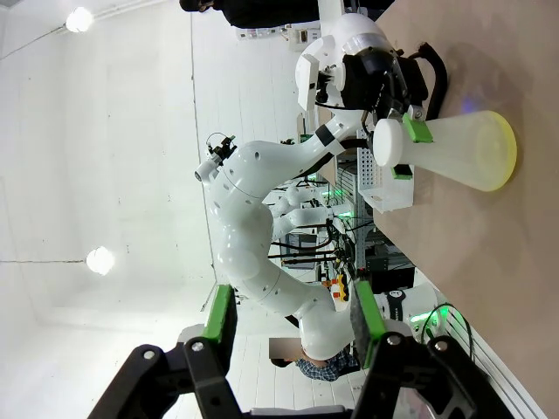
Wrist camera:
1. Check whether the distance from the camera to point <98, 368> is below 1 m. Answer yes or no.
no
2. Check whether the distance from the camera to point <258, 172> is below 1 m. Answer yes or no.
yes
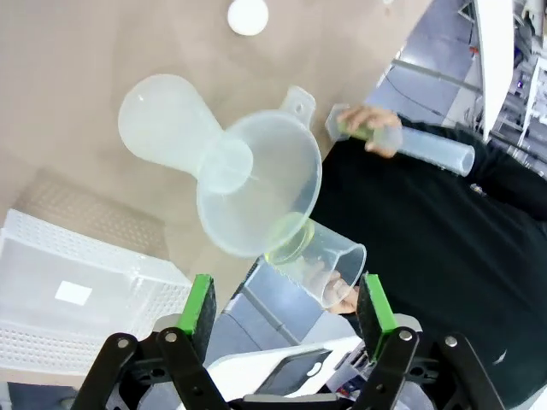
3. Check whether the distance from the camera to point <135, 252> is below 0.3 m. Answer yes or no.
no
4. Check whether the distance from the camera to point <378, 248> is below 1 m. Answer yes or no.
yes
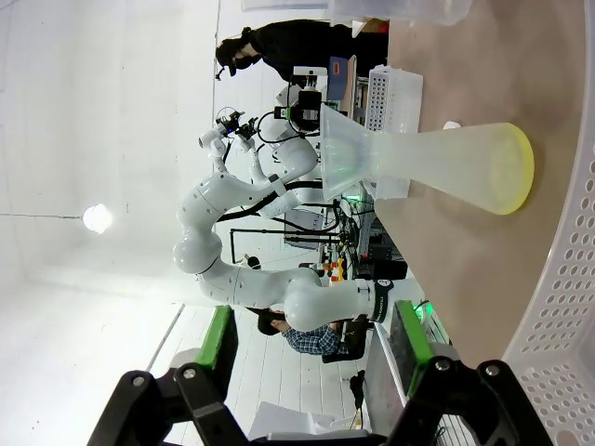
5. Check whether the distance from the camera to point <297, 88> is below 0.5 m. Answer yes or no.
no
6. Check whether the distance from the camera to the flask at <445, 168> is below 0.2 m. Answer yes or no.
no
